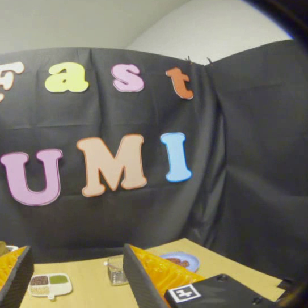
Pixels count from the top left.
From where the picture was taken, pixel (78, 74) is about 867 millimeters away.
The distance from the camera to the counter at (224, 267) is 588 millimeters.
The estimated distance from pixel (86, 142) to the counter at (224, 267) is 884 millimeters.
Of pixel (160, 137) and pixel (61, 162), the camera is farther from pixel (160, 137).
